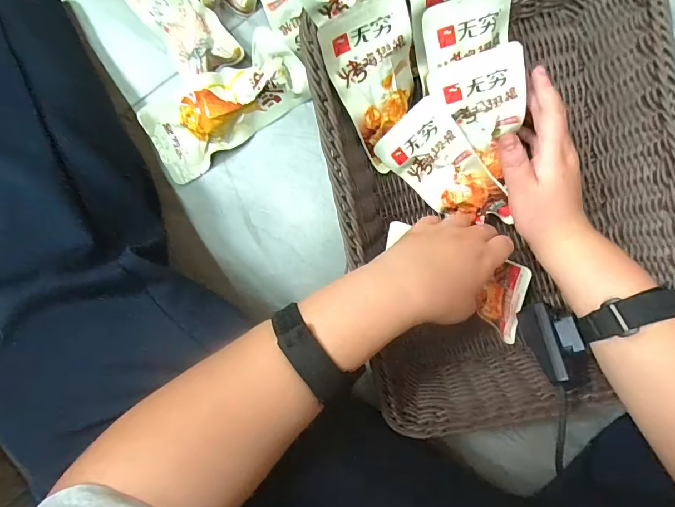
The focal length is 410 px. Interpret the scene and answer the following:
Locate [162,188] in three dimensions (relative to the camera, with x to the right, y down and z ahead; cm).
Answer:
(-18.6, -6.9, 43.2)

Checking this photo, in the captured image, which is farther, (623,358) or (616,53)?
(616,53)

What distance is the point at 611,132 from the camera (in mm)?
378

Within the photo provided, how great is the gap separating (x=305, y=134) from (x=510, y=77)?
0.648 ft

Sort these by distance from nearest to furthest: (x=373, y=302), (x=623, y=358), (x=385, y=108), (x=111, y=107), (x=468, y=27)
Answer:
(x=373, y=302)
(x=623, y=358)
(x=468, y=27)
(x=385, y=108)
(x=111, y=107)

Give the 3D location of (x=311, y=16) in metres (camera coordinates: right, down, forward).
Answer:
(-0.021, -0.194, 0.333)

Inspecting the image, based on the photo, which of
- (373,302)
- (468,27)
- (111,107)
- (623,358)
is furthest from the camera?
(111,107)

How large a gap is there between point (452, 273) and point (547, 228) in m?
0.10

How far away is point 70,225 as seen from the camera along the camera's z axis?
0.32 m

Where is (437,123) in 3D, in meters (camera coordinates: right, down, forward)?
(0.089, -0.116, 0.364)

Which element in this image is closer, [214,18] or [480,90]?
[480,90]

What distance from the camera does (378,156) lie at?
0.40 m

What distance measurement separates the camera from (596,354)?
0.32 metres

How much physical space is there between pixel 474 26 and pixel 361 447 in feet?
1.37

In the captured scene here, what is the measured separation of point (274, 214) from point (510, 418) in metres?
0.30

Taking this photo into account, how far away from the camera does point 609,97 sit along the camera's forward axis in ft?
1.23

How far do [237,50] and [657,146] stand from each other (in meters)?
0.39

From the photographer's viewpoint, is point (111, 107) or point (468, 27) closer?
point (468, 27)

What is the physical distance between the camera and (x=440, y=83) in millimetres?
346

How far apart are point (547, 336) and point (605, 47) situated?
0.27m

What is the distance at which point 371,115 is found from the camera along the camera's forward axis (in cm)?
37.6

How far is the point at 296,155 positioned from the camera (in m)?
0.43

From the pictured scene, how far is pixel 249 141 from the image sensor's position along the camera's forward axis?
1.408ft
